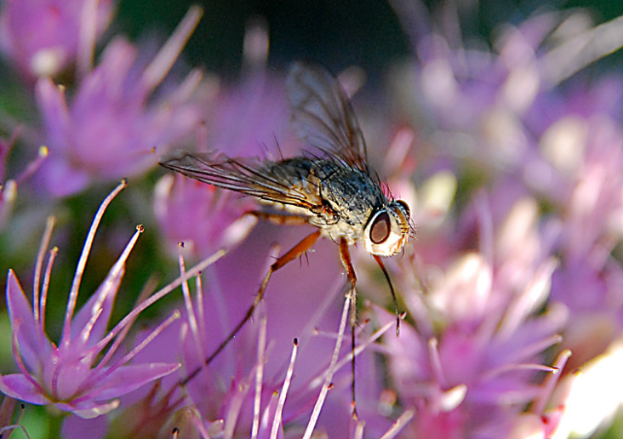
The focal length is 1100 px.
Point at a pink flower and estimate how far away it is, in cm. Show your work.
Location: (117, 115)
Opposite edges: (43, 174), (200, 16)
Span in pixels = √((200 - 43)² + (174 - 16)²) = 223 px
Real span ≈ 1.1 cm
Distance = focal length × real span / span in pixels = 1100 × 1.1 / 223 = 5.4 cm
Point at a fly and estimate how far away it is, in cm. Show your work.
Location: (313, 185)
Opposite edges: (288, 76), (397, 333)
Span in pixels = √((397 - 288)² + (333 - 76)²) = 279 px
Real span ≈ 1.3 cm
Distance = focal length × real span / span in pixels = 1100 × 1.3 / 279 = 5.1 cm
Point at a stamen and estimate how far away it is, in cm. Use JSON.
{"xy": [83, 260], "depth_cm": 4.6}
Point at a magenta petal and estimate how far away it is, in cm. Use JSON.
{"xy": [25, 326], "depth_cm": 4.6}
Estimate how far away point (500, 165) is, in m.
0.066
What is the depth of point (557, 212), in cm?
6.5
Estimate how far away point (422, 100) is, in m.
0.071
